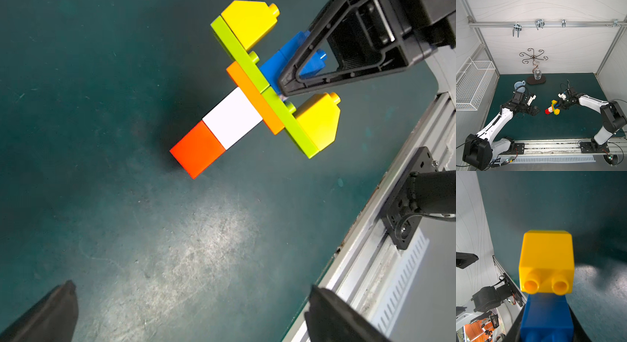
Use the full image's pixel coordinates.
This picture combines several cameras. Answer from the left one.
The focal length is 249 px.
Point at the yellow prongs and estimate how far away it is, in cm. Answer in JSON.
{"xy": [250, 22], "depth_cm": 17.9}
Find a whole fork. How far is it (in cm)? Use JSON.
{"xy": [234, 116], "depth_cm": 20.0}
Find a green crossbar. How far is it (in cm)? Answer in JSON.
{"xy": [239, 51], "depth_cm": 18.1}
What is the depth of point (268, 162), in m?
0.292
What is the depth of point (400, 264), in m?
0.374
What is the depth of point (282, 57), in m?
0.186
